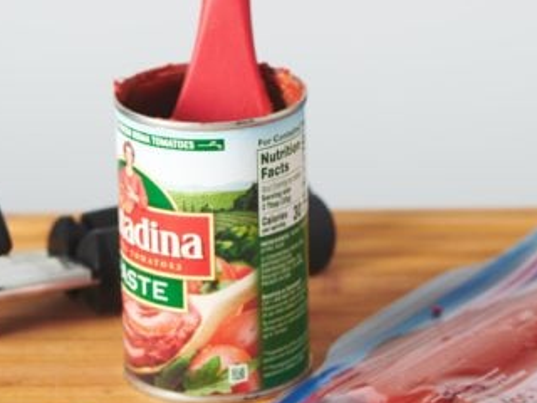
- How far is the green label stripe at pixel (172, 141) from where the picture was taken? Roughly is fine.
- 41 inches
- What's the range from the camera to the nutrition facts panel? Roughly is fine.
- 42 inches
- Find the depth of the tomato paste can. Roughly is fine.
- 42 inches
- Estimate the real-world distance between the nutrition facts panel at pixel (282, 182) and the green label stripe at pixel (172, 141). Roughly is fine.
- 2 inches
